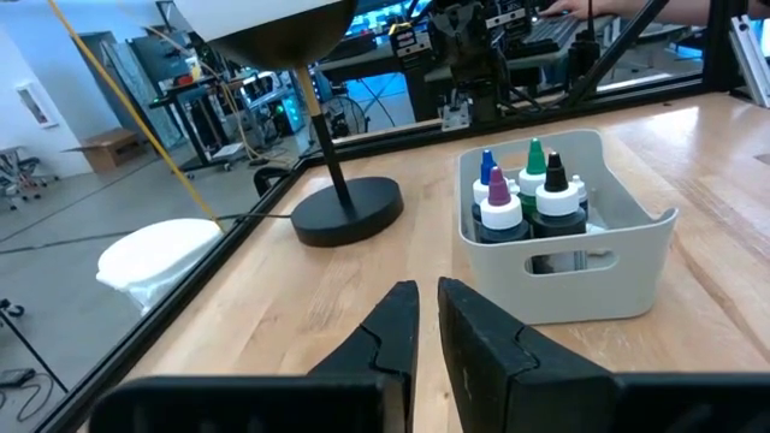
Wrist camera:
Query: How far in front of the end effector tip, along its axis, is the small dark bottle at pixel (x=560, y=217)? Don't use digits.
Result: Sixteen centimetres.
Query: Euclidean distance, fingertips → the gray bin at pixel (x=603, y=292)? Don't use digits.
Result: Twenty-one centimetres.
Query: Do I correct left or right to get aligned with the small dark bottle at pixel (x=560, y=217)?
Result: Right.
